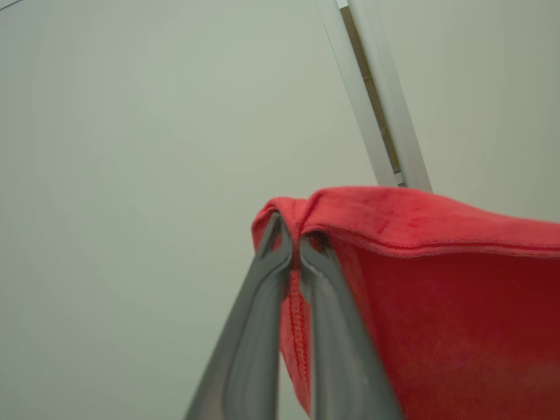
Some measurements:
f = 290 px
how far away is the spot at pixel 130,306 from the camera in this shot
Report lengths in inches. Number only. 20.4
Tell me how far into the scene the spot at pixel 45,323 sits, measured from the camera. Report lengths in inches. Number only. 20.9
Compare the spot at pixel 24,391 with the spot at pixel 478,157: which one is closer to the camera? spot at pixel 478,157
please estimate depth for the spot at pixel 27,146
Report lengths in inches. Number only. 19.7
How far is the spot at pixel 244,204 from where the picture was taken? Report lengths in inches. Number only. 19.3
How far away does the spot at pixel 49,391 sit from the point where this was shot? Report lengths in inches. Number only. 21.6
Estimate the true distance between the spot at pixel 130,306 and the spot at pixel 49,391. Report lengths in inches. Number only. 10.3
